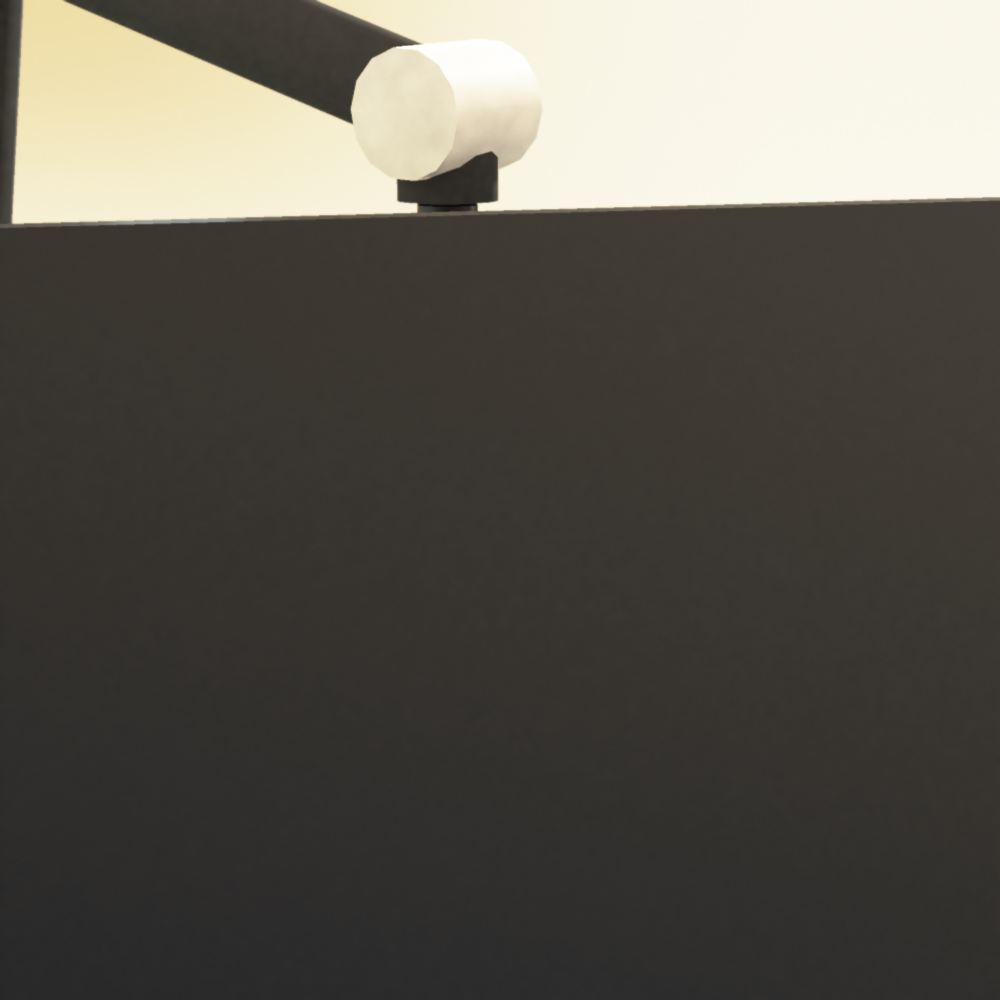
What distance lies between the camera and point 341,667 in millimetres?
3235

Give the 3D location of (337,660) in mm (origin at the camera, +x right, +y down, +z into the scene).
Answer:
(-118, 117, 3232)

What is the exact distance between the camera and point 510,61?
11.134 feet

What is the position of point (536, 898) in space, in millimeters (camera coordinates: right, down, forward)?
(28, 300, 3341)

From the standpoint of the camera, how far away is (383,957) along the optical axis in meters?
3.29

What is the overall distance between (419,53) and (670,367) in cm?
30.3

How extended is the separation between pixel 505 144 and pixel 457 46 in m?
0.08

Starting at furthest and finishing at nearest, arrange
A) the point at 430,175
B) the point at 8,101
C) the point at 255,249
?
the point at 8,101, the point at 430,175, the point at 255,249

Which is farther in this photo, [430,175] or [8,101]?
[8,101]

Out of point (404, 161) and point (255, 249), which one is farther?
point (404, 161)

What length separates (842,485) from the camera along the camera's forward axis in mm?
3389

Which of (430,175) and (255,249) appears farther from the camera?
(430,175)

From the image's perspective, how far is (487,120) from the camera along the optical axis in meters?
3.35

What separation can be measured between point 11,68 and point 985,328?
33.03 inches

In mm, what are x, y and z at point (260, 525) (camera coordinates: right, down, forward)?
(-172, 18, 3186)

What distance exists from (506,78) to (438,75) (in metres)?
0.07

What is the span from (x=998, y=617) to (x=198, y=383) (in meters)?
0.71

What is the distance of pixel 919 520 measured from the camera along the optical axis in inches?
134.83

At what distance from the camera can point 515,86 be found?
338.2 centimetres

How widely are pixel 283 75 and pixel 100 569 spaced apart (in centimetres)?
49.3

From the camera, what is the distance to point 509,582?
3.28m

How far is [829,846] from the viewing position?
3.44m

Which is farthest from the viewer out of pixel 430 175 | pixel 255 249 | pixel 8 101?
pixel 8 101
